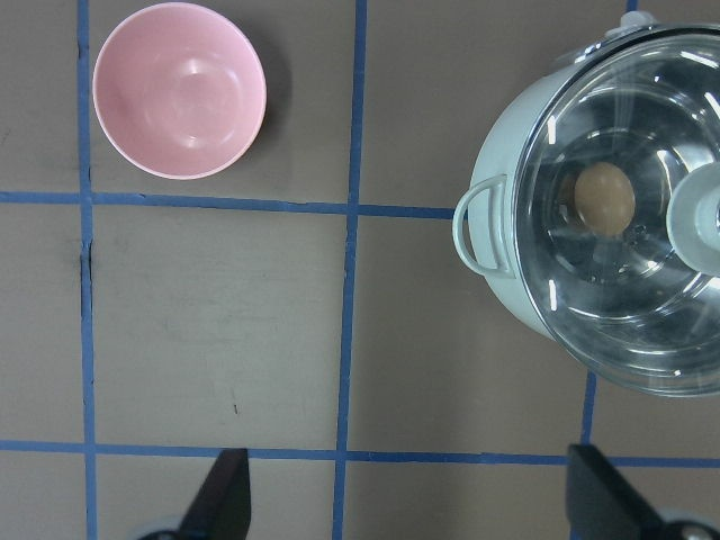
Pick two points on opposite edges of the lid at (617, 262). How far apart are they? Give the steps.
Real size ≈ 22.8 cm
Edge pixels: (617, 47), (617, 381)
Apparent size = 381 − 47 = 334 px
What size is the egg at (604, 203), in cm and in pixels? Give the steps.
Real size ≈ 5.8 cm
Edge pixels: (604, 162), (604, 235)
Apparent size = 235 − 162 = 73 px
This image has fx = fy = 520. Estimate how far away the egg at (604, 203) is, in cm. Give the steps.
Depth = focal length × real size ÷ apparent size = 520 × 5.8 ÷ 73 = 41.3 cm
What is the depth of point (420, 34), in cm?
46.0
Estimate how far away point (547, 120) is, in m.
0.34
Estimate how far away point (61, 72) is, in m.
0.45
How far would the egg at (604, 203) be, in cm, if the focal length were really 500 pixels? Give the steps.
Depth = focal length × real size ÷ apparent size = 500 × 5.8 ÷ 73 = 39.7 cm
